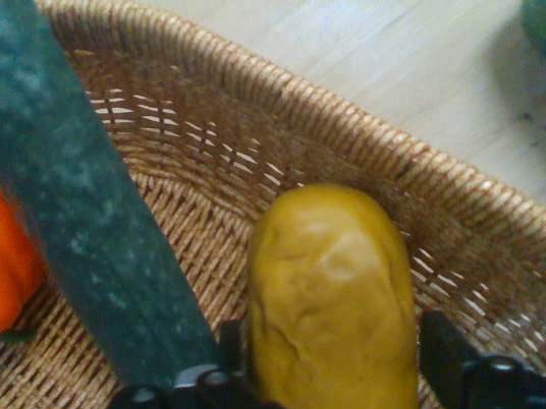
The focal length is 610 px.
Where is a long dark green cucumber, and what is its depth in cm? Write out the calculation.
Location: (8, 81)
Opposite edges: (17, 203), (115, 150)
Size in pixels = sqrt((115 - 17)**2 + (203 - 150)**2) = 111 px
True size ~ 3.4 cm
Distance from the camera = focal length * true size / size in pixels = 610 * 3.4 / 111 = 18.7 cm
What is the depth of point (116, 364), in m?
0.203
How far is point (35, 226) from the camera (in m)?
0.193
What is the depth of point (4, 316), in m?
0.222
